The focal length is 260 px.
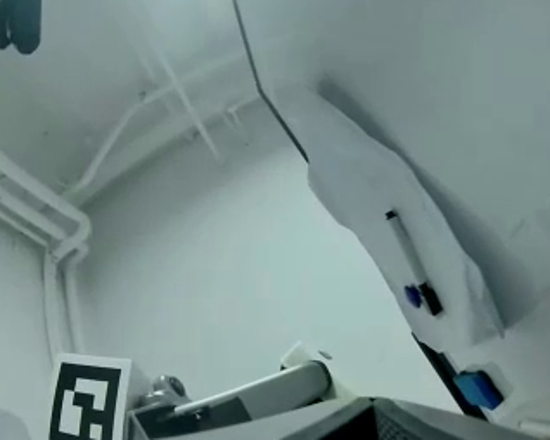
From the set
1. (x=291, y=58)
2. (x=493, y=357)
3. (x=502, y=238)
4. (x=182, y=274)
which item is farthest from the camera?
(x=182, y=274)

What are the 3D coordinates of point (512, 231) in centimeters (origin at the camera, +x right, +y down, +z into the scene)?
(10.7, 0.0, 8.8)

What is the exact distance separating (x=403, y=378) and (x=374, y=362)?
19.4 cm

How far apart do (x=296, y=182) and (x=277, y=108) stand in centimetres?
148.1

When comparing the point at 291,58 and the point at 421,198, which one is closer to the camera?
the point at 421,198

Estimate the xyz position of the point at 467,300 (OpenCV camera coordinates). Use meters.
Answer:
(0.123, 0.050, 0.132)

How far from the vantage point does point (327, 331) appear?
1410mm

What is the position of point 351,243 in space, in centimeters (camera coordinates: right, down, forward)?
(48.4, 14.3, 162.6)

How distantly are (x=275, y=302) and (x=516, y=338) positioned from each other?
5.095 ft

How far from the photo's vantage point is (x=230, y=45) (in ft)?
6.732

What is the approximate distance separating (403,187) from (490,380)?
196mm

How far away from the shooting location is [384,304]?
138.0 cm

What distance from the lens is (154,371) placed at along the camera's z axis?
5.336ft

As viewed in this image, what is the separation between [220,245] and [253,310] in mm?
539

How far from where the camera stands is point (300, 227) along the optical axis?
179.0 centimetres

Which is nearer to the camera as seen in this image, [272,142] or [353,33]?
[353,33]

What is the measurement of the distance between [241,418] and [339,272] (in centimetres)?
150.9

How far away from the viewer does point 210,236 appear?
196.8 cm

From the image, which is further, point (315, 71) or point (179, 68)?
point (179, 68)

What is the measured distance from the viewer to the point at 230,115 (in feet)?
7.163

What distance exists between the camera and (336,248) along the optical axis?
164.3 centimetres

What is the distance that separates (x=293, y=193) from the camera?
6.377 ft

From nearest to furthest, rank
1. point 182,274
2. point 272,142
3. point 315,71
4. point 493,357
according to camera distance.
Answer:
point 493,357
point 315,71
point 182,274
point 272,142
